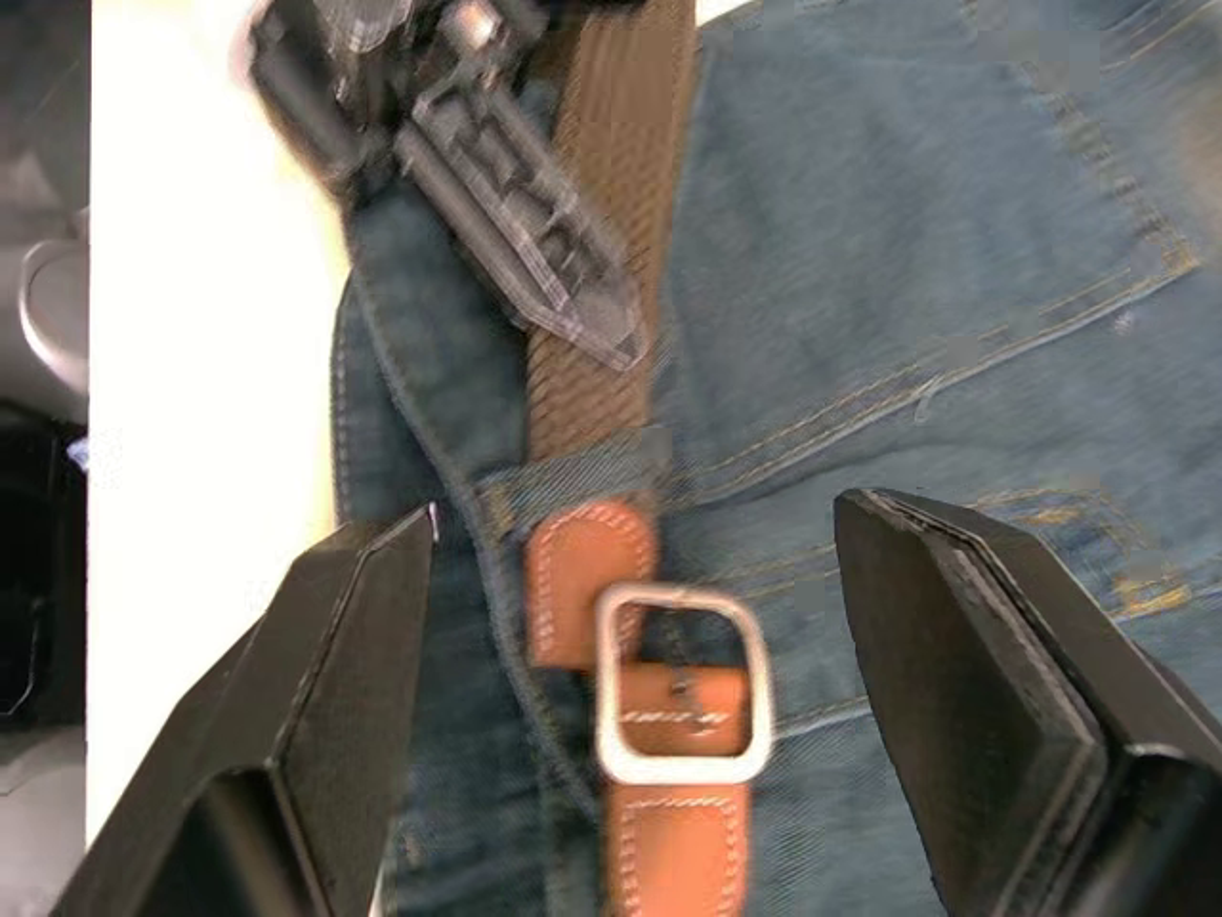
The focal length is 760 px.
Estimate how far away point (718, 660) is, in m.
0.148
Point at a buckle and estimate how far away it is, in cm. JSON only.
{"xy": [625, 765], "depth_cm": 12.9}
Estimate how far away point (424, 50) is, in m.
0.181
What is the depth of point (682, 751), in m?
0.134
